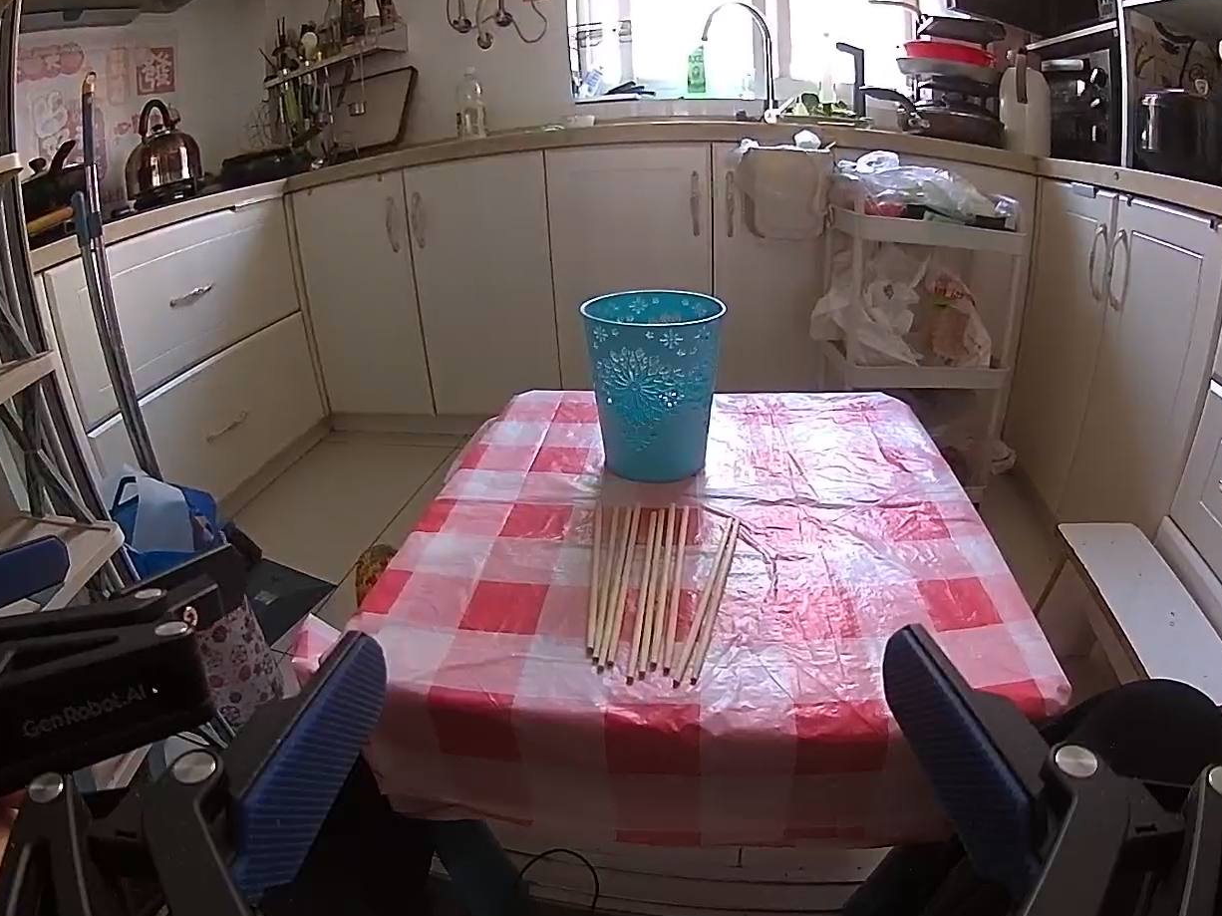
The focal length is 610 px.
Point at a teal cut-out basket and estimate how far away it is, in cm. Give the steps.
Location: (650, 340)
Edge pixels: (594, 386), (714, 386)
Size in pixels = 714 - 594 = 120 px
True size ≈ 10.9 cm
Distance = focal length · true size / size in pixels = 610 · 10.9 / 120 = 55.4 cm
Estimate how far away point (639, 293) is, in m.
0.612
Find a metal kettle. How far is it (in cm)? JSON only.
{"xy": [162, 164], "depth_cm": 110.7}
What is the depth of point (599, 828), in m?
0.356
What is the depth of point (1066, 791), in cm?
6.1
